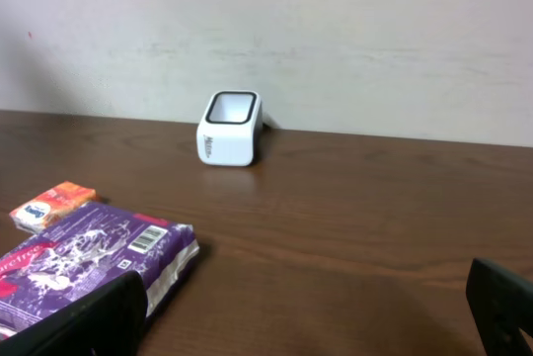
The correct sideways move for the gripper to avoid the orange-red pack is to the right.
The orange-red pack is placed, relative to the barcode, to the left in this shot.
To get to the spot where the barcode located at (153, 233) is, the purple packet located at (107, 241) should go, by the camera's axes, 3.2 cm to the right, 0.4 cm up and 1.5 cm forward.
